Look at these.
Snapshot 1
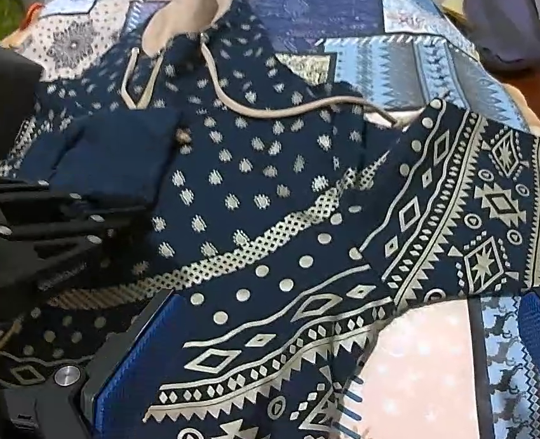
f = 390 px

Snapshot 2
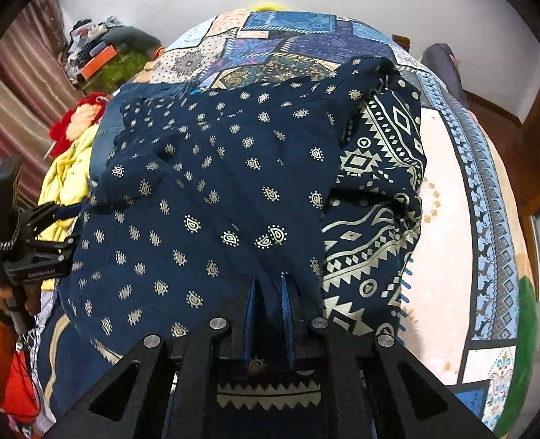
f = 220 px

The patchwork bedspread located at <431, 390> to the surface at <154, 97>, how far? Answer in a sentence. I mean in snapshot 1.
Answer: The estimated distance from the surface at <154, 97> to the patchwork bedspread located at <431, 390> is 31.5cm.
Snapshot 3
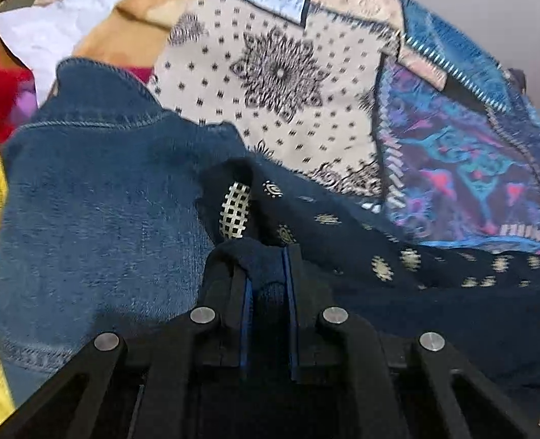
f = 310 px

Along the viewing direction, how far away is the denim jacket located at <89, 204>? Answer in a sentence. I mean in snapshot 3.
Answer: Seen from the camera, the denim jacket located at <89, 204> lies at a depth of 15.5cm.
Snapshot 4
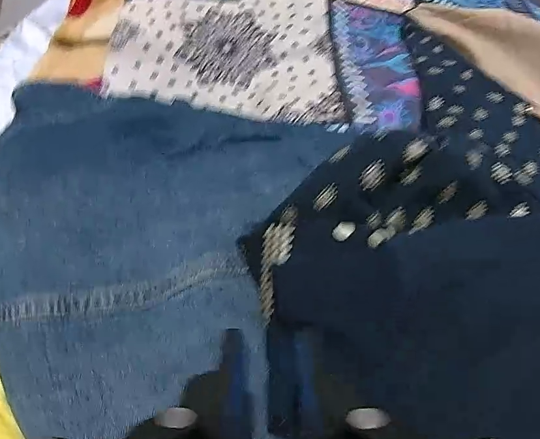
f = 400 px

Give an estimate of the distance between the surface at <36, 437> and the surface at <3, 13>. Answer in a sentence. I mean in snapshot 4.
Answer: distance from the surface at <36, 437> to the surface at <3, 13> is roughly 156.7cm
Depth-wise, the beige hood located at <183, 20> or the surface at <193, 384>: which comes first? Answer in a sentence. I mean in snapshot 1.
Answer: Of the beige hood located at <183, 20> and the surface at <193, 384>, the camera is closer to the surface at <193, 384>.
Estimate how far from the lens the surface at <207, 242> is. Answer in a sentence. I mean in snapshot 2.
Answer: The range from the camera to the surface at <207, 242> is 14.0cm.
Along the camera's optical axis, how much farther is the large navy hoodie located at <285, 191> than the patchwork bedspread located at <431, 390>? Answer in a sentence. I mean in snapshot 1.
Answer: Depth-wise, the large navy hoodie located at <285, 191> exceeds the patchwork bedspread located at <431, 390> by 9.6cm.
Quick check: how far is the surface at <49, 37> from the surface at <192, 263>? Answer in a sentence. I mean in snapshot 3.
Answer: Taking depth into account, the surface at <49, 37> and the surface at <192, 263> are 42.6cm apart.
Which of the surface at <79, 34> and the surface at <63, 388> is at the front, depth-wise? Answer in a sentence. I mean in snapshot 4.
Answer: Of the surface at <79, 34> and the surface at <63, 388>, the one in front from the camera's view is the surface at <63, 388>.
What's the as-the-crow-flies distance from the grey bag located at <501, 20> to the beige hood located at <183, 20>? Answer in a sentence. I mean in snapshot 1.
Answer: The beige hood located at <183, 20> lies at a distance from the grey bag located at <501, 20> of about 121.6cm.
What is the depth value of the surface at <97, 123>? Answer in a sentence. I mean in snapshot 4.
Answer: Along the camera's viewing axis, the surface at <97, 123> is 26.0cm out.
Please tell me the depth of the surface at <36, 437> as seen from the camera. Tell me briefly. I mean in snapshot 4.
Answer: The surface at <36, 437> appears at a camera distance of 15.6cm.
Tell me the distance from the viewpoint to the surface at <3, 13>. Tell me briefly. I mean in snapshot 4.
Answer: The depth of the surface at <3, 13> is 110.6cm.
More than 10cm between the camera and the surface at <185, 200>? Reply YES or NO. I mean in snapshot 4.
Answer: YES
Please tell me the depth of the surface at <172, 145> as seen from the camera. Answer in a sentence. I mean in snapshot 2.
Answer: In camera coordinates, the surface at <172, 145> has a depth of 19.5cm.
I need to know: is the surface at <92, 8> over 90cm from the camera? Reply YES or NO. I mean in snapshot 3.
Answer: NO
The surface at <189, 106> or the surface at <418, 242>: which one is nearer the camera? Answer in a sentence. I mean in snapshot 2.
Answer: Comparing the surface at <189, 106> and the surface at <418, 242>, the smaller distance from the camera belongs to the surface at <418, 242>.
